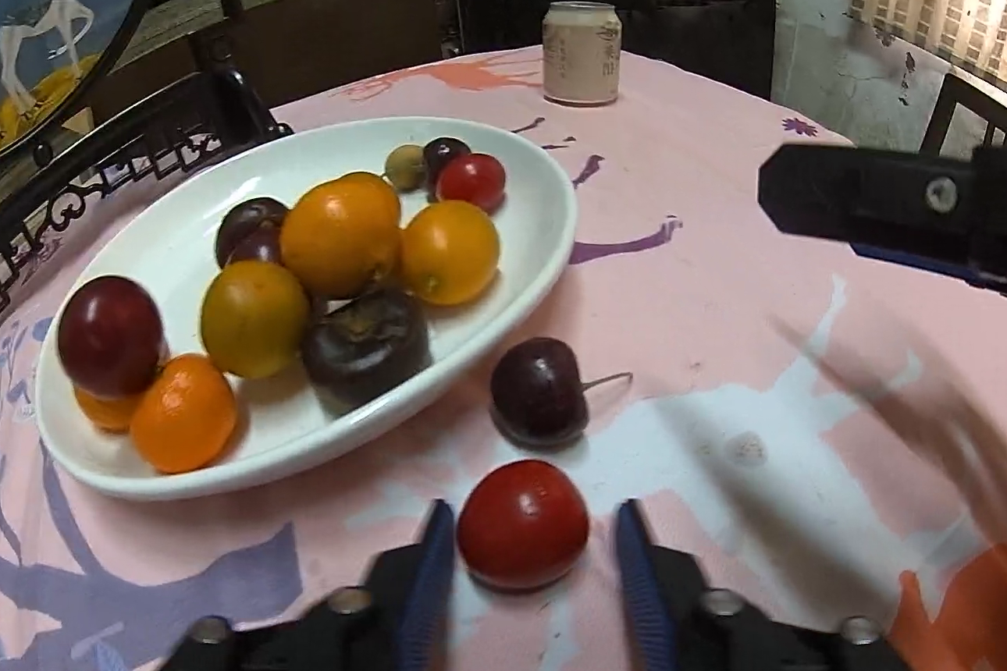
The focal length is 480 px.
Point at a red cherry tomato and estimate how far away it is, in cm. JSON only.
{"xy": [522, 536], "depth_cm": 10.1}
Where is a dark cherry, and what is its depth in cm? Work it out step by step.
Location: (538, 390)
Endpoints: (491, 394), (585, 394)
Size in the image = 585 − 491 = 94 px
Actual size ≈ 2.6 cm
Distance = focal length × actual size ÷ size in the image = 480 × 2.6 ÷ 94 = 13.3 cm
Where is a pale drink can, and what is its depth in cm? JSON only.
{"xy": [582, 55], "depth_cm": 31.0}
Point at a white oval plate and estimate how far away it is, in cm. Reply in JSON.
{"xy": [534, 160], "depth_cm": 20.5}
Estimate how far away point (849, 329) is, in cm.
17.1
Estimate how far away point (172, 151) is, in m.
0.28
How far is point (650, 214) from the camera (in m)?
0.23
